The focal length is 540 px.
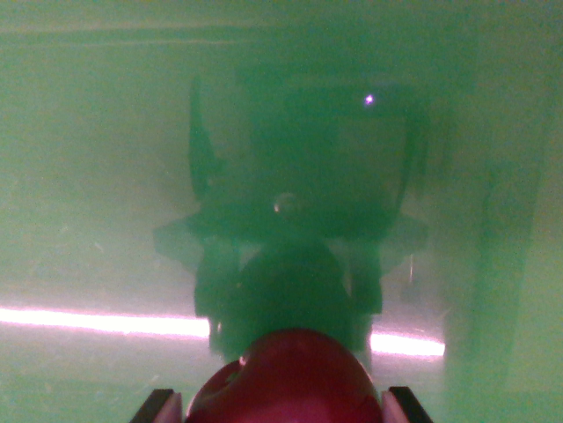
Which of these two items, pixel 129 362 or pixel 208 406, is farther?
pixel 129 362

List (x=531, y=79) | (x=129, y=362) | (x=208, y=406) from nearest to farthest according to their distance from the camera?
(x=208, y=406)
(x=531, y=79)
(x=129, y=362)

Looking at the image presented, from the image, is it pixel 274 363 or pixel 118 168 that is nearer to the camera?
pixel 274 363

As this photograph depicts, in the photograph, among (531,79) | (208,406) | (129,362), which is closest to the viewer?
(208,406)

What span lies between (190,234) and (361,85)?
6.9 centimetres

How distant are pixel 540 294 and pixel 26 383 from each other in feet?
0.555

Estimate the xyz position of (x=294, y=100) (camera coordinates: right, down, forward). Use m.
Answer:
(0.003, -0.034, 0.157)

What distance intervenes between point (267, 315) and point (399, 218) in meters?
0.052

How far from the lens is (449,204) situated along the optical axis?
0.537 feet

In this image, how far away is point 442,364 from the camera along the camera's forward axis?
17.6 cm

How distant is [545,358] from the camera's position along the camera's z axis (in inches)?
6.89

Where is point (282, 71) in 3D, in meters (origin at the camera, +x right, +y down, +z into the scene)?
(-0.001, -0.042, 0.155)

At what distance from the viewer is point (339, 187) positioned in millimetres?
163

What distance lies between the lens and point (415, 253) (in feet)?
0.549

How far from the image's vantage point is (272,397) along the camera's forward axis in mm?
131

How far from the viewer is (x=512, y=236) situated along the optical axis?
166 mm

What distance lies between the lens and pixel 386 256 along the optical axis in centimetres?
16.8

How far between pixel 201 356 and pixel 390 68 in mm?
108

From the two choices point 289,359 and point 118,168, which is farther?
point 118,168

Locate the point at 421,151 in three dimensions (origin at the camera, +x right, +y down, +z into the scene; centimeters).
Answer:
(4.1, -2.0, 16.0)

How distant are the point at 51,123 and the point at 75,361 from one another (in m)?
0.077

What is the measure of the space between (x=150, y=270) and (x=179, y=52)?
67mm

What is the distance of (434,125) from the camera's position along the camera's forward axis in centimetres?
15.8
